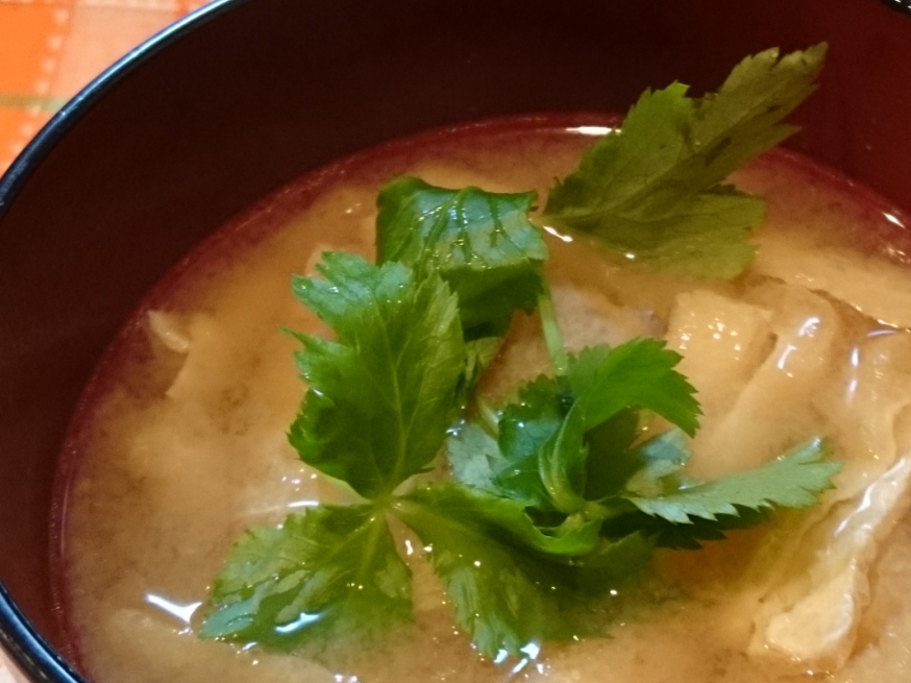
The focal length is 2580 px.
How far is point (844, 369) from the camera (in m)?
0.25
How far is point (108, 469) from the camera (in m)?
0.25
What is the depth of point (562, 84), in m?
0.28
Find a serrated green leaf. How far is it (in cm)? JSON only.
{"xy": [687, 168], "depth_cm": 26.0}
